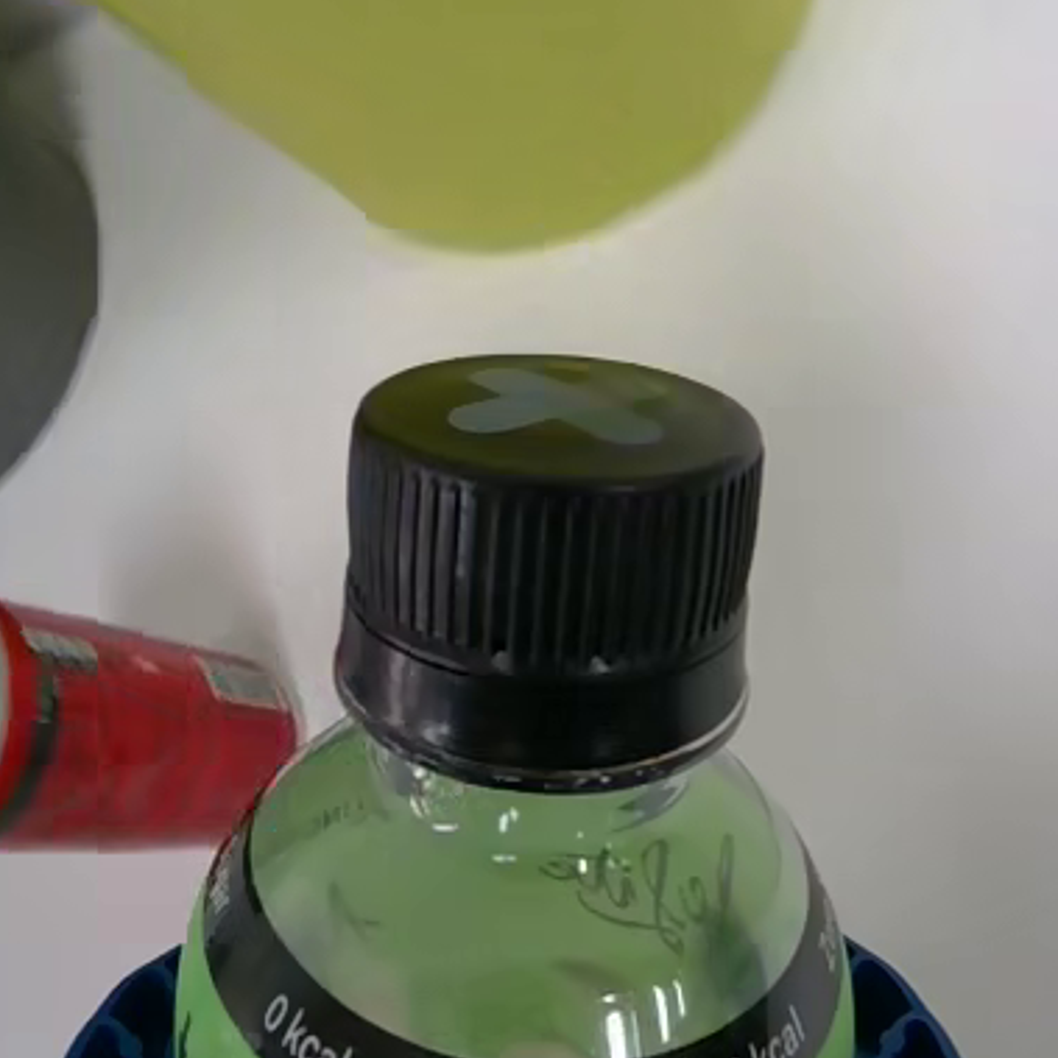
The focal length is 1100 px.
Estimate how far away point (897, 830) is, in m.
0.232
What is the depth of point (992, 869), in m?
0.223
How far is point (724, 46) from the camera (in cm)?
25.3
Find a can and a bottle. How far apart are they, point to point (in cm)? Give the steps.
Can: at (54, 721), depth ≈ 21.1 cm
Bottle: at (515, 1006), depth ≈ 9.5 cm
Offset across the image ≈ 8.8 cm
Depth offset = 21.1 - 9.5 = 11.6 cm
Total distance = √(offset across the image² + depth offset²) = √(8.8² + 11.6²) = 14.6 cm
